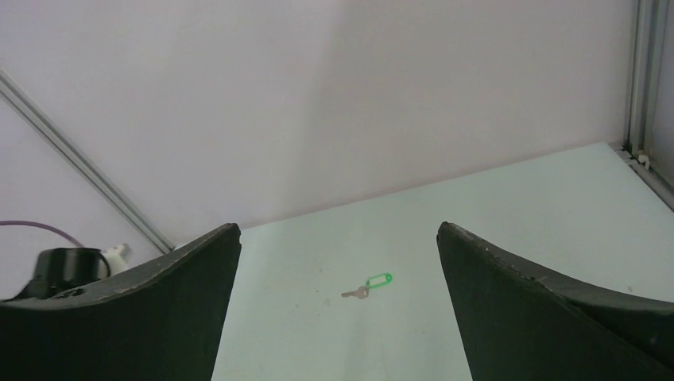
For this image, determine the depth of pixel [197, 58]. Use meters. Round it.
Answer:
0.66 meters
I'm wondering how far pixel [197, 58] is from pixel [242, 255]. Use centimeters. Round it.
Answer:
45 centimeters
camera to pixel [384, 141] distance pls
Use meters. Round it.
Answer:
0.72 meters
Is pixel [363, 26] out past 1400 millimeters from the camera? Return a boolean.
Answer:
false
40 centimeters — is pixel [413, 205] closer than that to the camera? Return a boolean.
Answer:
false
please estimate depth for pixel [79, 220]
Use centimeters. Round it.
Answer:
84 centimeters
